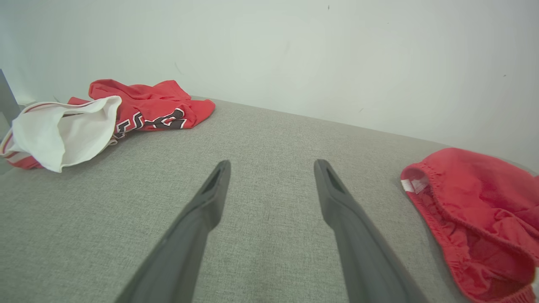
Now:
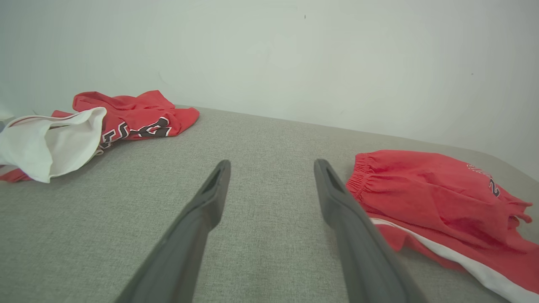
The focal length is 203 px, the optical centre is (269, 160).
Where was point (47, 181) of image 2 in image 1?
[59, 170]
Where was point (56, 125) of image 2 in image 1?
[70, 113]
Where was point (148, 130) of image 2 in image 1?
[163, 121]
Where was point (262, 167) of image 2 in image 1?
[279, 166]
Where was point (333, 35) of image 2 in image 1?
[358, 27]
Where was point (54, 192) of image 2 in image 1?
[66, 182]
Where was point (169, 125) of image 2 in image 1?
[184, 117]
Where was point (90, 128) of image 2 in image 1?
[104, 117]
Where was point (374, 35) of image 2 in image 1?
[403, 29]
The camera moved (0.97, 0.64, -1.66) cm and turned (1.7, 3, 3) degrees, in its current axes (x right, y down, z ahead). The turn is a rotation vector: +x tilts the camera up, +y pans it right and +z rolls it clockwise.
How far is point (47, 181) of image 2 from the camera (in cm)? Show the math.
Same point in image 1: (59, 170)
Lens distortion: too large to triangulate
Depth ≈ 21.3 cm
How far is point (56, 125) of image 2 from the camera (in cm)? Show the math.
Same point in image 1: (70, 113)
Lens distortion: too large to triangulate
Depth ≈ 23.7 cm
